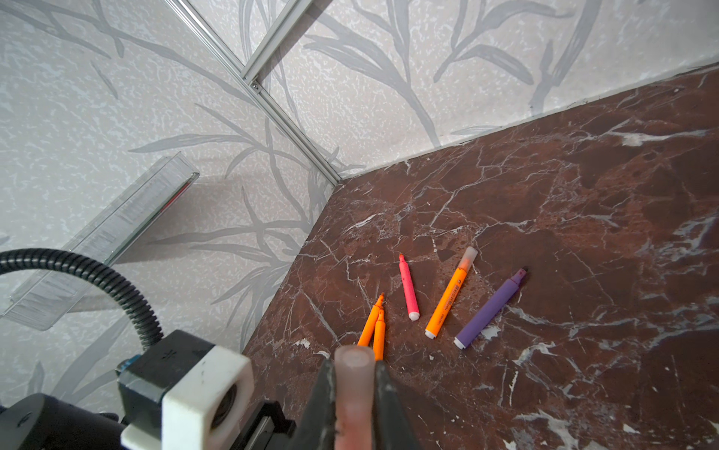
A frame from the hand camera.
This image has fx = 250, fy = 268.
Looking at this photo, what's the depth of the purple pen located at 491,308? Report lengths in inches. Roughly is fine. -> approximately 12 inches
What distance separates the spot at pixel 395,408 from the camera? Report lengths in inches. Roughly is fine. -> approximately 3 inches
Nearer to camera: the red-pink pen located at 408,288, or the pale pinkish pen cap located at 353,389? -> the pale pinkish pen cap
